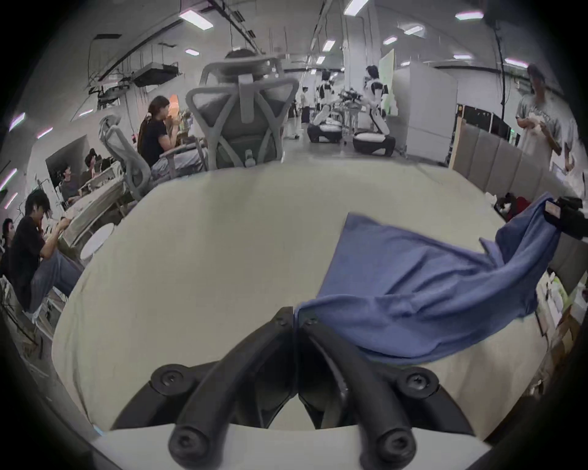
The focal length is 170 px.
> Estimate the distance between the camera and pixel (333,101). Give it in millimeters. Tell me briefly.
Roughly 2631 millimetres from the viewpoint.
> dist pixel (171,208) to pixel (256,87) (millimeters)? Answer in a sentence.
It's about 606 millimetres.
> Can you estimate how far pixel (333,101) is from pixel (362,135) (millimeters)? Answer in a sentence.
My estimate is 990 millimetres.
> Depth to pixel (379,163), please. Give it in millimeters. Answer in a sentence.
It's 819 millimetres away.
> Not the pixel distance, the real one: how far is pixel (420,285) from pixel (408,122) (millimeters)? Tell me briefly.
Roughly 3200 millimetres in a straight line.
> Are the camera and pixel (420,285) less than 400 millimetres apart?
yep
